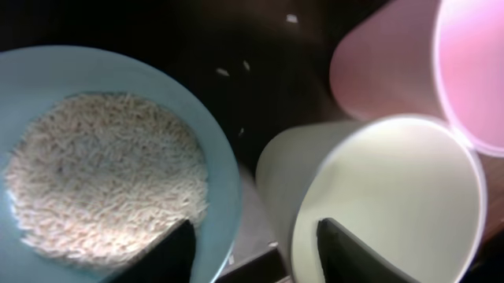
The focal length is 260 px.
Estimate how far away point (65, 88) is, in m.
0.11
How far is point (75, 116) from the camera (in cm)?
12.2
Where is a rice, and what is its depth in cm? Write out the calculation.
Position in the image: (105, 172)
Edges: (80, 94), (130, 258)
Size in pixels = √((130 − 80)² + (258 − 94)²) = 171 px
Real size ≈ 8.7 cm
Depth = focal length × real size / size in pixels = 260 × 8.7 / 171 = 13.2 cm
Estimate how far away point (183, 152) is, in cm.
13.5
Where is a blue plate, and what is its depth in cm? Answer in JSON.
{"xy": [48, 73], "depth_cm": 9.9}
